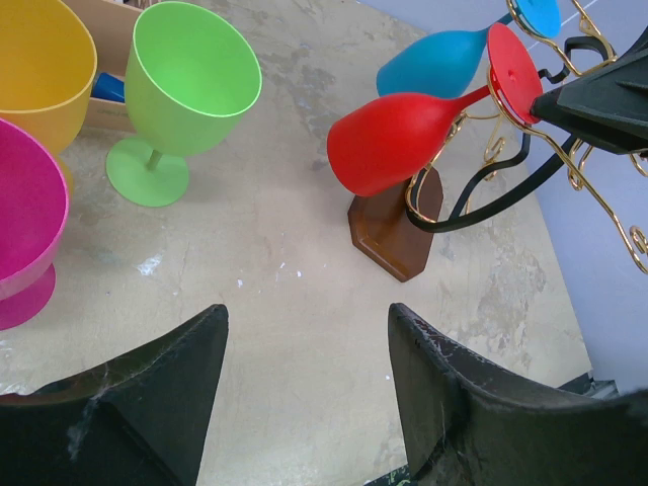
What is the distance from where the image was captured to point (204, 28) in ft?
0.889

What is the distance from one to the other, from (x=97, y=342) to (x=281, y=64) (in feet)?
1.321

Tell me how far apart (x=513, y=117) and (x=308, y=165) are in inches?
10.92

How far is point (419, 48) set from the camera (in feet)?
1.331

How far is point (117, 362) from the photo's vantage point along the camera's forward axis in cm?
8.8

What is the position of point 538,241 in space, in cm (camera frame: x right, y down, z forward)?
(41.9, -1.0, 78.4)

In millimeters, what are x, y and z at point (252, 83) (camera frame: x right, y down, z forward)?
(-54, -115, 278)

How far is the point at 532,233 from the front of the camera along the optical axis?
777 millimetres

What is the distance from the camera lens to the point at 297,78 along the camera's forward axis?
1.744ft

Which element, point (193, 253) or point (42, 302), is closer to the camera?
point (42, 302)

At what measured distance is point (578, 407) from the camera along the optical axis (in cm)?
4.2

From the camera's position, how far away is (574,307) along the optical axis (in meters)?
0.798

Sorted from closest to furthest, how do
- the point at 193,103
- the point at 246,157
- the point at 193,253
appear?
the point at 193,103 → the point at 193,253 → the point at 246,157

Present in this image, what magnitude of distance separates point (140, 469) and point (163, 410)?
0.043 feet

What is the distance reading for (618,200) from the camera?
75.4 centimetres

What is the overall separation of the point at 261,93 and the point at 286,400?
0.359 metres

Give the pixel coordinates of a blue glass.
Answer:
[440, 61]

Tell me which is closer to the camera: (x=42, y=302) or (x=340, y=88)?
(x=42, y=302)
